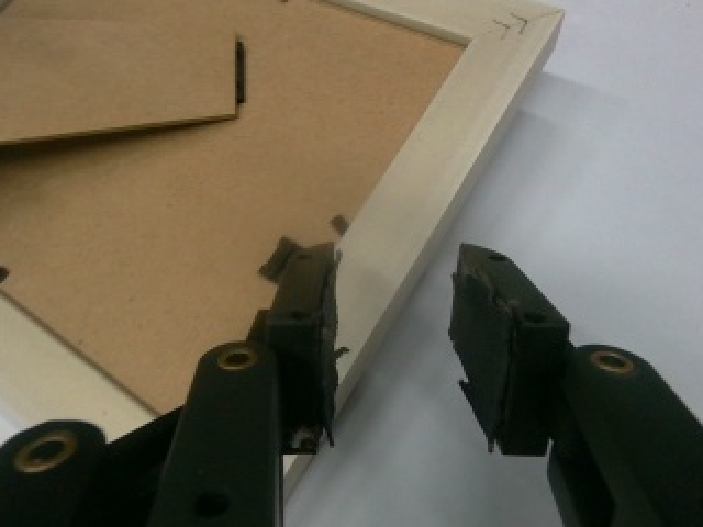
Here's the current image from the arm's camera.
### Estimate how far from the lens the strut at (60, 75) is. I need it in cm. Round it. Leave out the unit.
17

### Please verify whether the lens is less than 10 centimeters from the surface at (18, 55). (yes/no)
no

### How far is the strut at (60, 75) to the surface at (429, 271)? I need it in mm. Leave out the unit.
152

